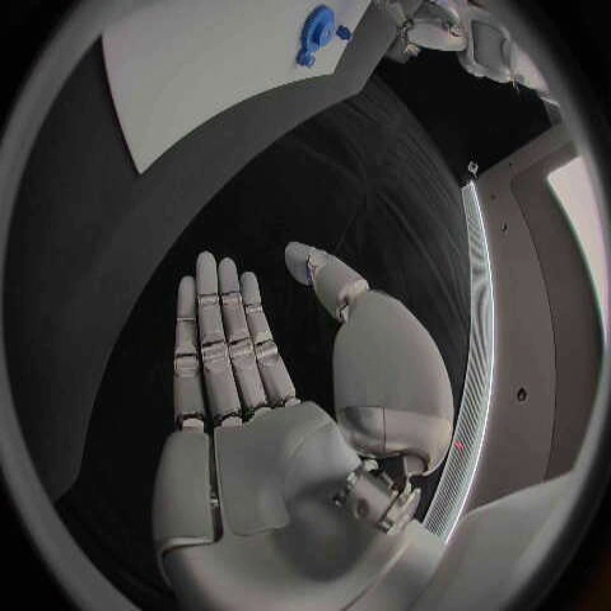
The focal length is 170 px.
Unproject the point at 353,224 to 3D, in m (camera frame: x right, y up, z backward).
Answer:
(0.223, 0.273, -0.674)

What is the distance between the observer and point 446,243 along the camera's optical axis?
3.136 ft

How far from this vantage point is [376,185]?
77.8cm

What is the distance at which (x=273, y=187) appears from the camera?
575mm

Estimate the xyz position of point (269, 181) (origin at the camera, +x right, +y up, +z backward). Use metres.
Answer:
(-0.118, 0.372, -0.572)

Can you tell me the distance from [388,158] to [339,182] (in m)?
0.58

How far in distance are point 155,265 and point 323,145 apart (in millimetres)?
849

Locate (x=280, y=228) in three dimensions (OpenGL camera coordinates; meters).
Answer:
(-0.068, 0.210, -0.561)

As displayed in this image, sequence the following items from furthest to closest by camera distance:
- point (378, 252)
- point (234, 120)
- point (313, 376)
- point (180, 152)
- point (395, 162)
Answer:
point (395, 162)
point (378, 252)
point (313, 376)
point (234, 120)
point (180, 152)

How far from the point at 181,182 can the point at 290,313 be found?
1.363 feet

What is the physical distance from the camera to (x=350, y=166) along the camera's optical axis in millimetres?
739

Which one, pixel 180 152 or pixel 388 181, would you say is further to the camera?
pixel 388 181

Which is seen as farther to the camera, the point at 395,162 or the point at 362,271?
the point at 395,162

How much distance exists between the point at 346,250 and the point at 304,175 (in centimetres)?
30.8

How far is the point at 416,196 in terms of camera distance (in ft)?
3.01

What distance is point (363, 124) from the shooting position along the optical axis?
0.89 metres

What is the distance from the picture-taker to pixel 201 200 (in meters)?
0.21

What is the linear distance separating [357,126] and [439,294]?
1.00 meters

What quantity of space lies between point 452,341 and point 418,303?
1.314ft

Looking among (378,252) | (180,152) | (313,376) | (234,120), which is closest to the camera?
(180,152)

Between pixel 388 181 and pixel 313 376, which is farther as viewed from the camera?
pixel 388 181

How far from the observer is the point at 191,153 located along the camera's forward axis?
0.14 meters

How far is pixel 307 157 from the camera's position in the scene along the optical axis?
655mm
